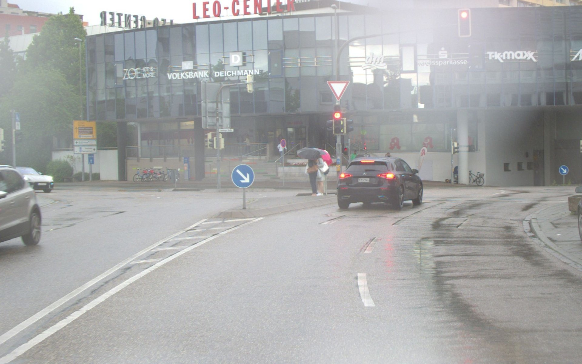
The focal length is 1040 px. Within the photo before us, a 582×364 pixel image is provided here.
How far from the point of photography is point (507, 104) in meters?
73.2

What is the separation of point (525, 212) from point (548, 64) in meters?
48.0

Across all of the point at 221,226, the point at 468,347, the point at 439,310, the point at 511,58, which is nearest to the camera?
the point at 468,347

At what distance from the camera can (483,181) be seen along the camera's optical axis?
78.4 m

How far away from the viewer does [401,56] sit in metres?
73.3

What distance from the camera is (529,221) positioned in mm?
24433

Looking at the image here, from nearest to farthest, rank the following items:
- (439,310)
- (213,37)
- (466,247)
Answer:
(439,310)
(466,247)
(213,37)

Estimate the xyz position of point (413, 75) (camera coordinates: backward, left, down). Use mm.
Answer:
(-73379, -8819, -7202)

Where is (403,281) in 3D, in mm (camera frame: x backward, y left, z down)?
(-13041, -1442, 1279)

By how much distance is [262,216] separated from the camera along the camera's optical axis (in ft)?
81.8

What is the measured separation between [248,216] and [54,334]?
15.7 metres

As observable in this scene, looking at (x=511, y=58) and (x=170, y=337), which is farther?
(x=511, y=58)

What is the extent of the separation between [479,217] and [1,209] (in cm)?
1248

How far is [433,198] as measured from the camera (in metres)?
34.1

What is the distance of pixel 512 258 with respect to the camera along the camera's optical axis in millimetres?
15896

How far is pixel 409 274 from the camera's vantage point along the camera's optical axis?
13.8m

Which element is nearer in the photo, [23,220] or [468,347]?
[468,347]

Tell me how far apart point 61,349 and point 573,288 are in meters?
6.66

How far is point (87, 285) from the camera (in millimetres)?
12595

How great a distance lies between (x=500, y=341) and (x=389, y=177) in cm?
1936

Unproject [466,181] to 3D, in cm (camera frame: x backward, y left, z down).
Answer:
(-7849, -1340, 24)

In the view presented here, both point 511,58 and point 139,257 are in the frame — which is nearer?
point 139,257

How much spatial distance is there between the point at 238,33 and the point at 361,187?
558 centimetres
